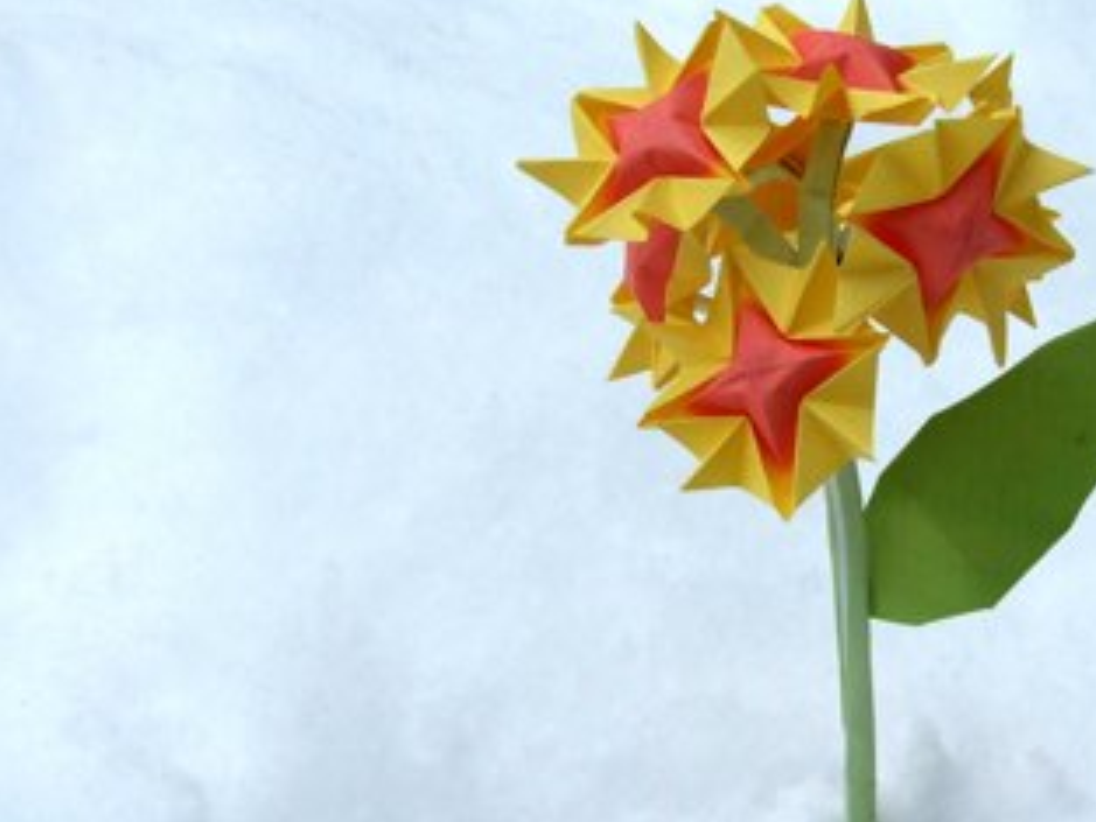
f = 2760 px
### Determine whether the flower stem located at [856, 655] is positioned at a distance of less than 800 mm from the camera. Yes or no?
yes

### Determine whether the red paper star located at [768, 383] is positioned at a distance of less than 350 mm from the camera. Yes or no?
no

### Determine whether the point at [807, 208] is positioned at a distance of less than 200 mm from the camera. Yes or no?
no

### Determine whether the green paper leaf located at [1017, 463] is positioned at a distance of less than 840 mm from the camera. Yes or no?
yes

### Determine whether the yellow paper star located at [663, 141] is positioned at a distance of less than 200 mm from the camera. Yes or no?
no

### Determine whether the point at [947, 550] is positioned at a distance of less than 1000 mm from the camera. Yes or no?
yes

